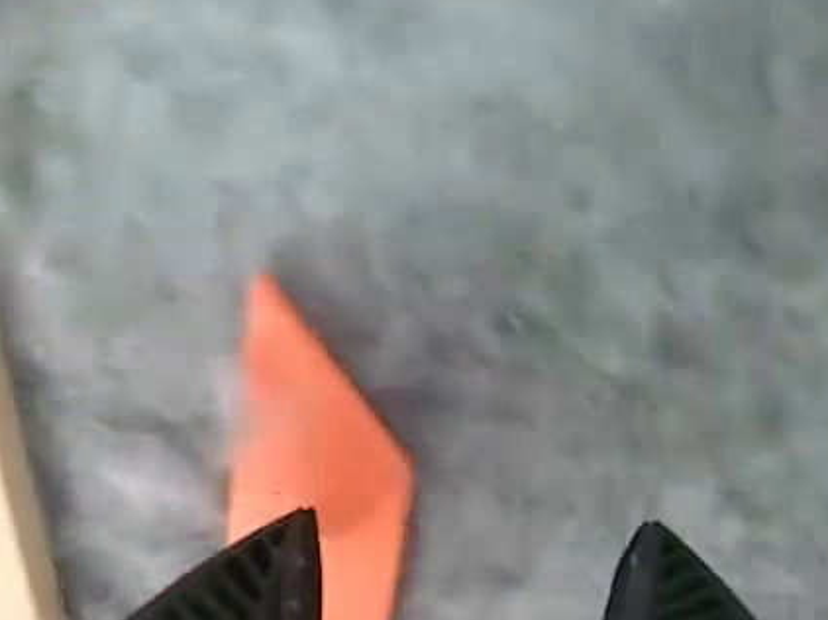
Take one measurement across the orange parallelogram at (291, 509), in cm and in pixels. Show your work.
Real size: about 2.8 cm
Edge pixels: (229, 504), (407, 521)
Apparent size = sqrt((407 - 229)^2 + (521 - 504)^2) = 179 px
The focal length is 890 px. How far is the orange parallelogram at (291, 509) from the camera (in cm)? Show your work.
Depth = focal length * real size / apparent size = 890 * 2.8 / 179 = 13.9 cm
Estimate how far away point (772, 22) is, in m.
0.12
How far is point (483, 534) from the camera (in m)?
0.14
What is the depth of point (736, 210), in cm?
12.3
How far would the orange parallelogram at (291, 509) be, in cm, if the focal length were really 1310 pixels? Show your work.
Depth = focal length * real size / apparent size = 1310 * 2.8 / 179 = 20.5 cm
